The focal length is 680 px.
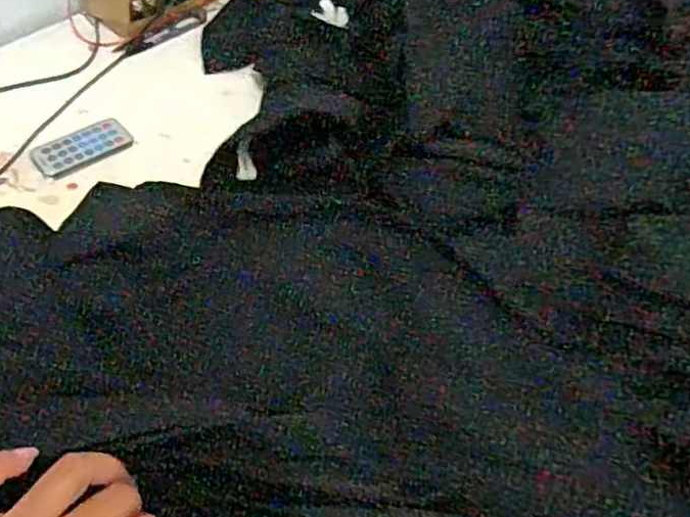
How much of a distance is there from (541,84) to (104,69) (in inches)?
15.80

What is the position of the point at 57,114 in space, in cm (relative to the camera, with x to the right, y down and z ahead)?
(-26.3, -13.2, 58.7)

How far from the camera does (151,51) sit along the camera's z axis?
0.664m

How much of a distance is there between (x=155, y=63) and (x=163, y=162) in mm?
140

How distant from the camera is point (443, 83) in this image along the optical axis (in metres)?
0.586

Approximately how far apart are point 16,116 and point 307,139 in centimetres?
26.9

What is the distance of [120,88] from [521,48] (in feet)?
1.201

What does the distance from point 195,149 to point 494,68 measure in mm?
264

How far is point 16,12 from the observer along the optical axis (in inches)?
24.61

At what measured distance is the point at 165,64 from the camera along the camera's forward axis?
25.87 inches

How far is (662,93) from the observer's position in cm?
60.5

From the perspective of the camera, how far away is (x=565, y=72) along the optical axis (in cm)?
59.5

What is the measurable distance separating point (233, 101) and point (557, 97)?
281 millimetres

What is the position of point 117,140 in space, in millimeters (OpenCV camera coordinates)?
(-199, -103, 569)

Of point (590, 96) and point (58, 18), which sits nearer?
point (590, 96)

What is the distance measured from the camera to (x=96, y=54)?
648 millimetres

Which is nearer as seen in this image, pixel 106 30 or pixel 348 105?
pixel 348 105

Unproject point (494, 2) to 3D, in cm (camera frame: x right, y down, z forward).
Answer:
(12.9, -22.7, 62.2)

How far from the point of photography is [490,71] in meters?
0.594

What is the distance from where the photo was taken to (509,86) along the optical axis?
59.0 centimetres

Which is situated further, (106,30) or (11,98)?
(106,30)
